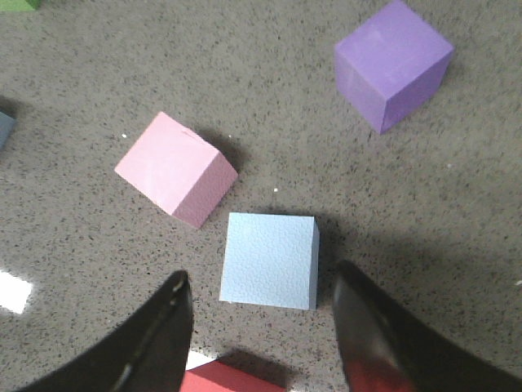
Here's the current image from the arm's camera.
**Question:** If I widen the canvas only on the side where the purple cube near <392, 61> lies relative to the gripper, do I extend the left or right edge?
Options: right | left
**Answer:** right

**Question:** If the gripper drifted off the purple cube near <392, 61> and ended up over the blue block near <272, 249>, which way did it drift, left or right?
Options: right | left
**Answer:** left

